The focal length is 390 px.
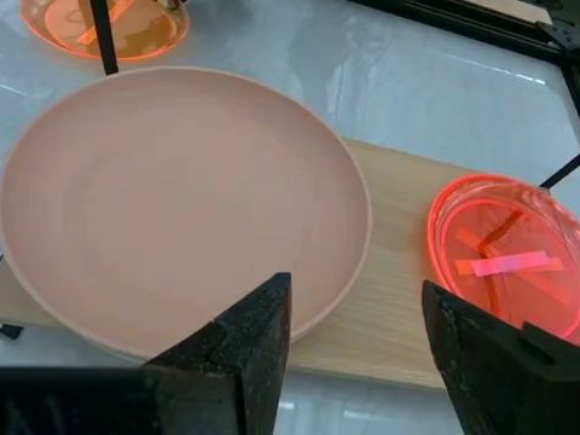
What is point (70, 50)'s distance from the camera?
0.384 meters

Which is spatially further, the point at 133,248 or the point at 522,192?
the point at 522,192

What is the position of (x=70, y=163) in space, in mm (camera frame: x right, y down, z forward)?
(-120, -29, 222)

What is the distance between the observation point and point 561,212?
31.7 centimetres

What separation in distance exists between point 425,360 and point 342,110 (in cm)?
27.3

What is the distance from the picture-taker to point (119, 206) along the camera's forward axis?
8.82 inches

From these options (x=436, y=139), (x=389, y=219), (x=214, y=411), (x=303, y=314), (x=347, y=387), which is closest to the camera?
(x=214, y=411)

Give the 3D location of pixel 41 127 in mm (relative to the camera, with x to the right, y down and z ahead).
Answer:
(-130, -47, 213)

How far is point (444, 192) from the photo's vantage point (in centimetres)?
30.1

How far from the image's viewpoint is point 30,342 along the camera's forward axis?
9.72 inches

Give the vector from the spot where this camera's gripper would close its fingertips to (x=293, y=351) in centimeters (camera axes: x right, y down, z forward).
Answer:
(-1.5, 5.9, 12.2)

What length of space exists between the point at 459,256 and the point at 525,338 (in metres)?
0.238

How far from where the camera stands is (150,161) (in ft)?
0.802

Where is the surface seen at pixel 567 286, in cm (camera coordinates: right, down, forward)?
(21.3, 5.3, 28.7)

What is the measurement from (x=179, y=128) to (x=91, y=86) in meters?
0.054

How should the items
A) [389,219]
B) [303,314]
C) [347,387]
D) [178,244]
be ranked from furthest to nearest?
[389,219], [347,387], [178,244], [303,314]

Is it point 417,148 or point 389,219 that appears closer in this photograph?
point 389,219

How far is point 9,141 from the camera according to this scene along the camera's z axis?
32.0 centimetres

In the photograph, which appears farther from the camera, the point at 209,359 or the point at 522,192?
the point at 522,192

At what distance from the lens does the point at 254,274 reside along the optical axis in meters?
0.222

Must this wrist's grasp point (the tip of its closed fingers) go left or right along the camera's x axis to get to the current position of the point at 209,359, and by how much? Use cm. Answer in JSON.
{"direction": "left", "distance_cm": 2.9}

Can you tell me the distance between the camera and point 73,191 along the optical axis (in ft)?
0.710

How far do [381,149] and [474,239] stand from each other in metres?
0.107

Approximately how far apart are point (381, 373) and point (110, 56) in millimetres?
288

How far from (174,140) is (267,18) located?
30.4 cm

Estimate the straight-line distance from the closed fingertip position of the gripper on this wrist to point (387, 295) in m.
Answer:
0.165

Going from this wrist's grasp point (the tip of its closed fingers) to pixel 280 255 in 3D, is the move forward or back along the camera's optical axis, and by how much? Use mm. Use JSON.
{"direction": "forward", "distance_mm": 122}
